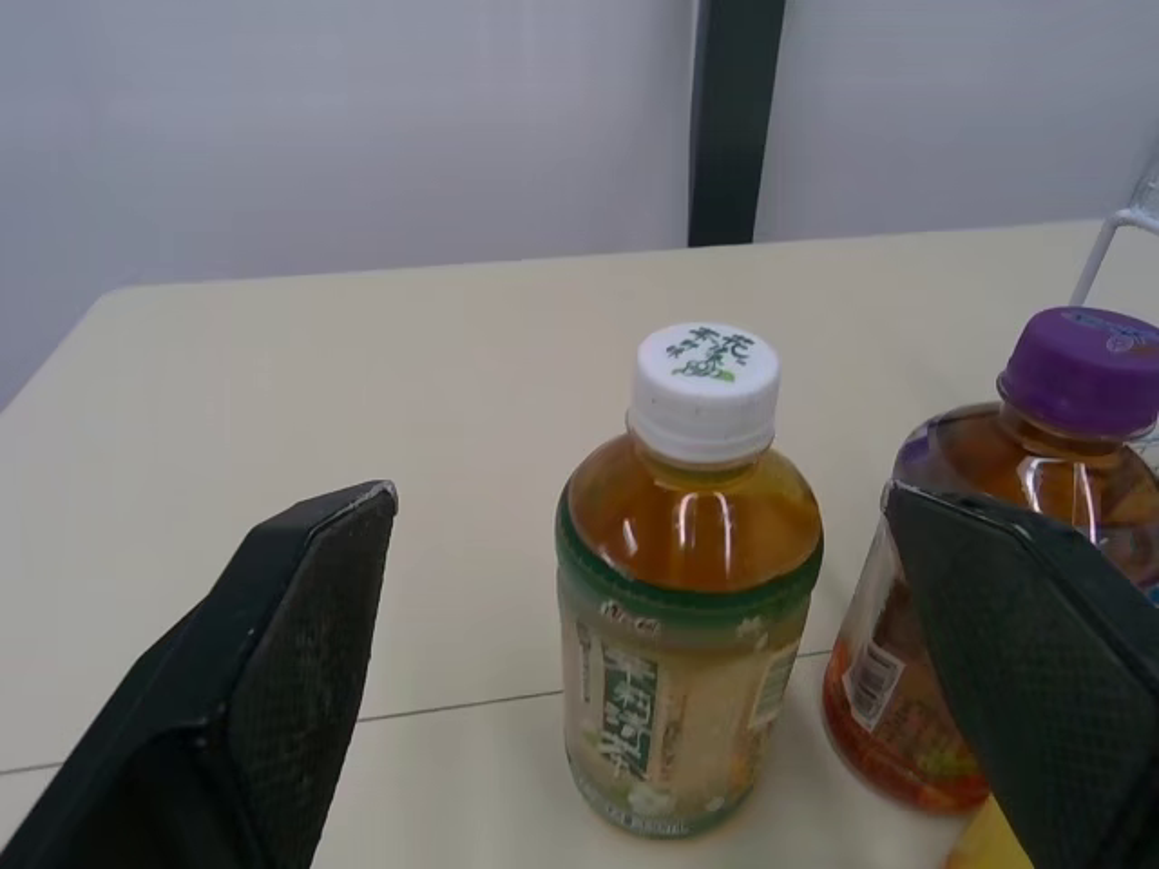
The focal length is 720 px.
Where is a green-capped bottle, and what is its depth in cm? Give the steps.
Position in the image: (685, 524)
Endpoints: (558, 581), (815, 581)
Span in pixels = 815 - 558 = 257 px
Real span ≈ 5.9 cm
Distance from the camera = focal length × real span / span in pixels = 720 × 5.9 / 257 = 16.5 cm
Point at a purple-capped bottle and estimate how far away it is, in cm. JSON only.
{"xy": [1047, 448], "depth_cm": 15.8}
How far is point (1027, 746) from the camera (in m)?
0.071
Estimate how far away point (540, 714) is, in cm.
24.8
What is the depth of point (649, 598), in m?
0.151
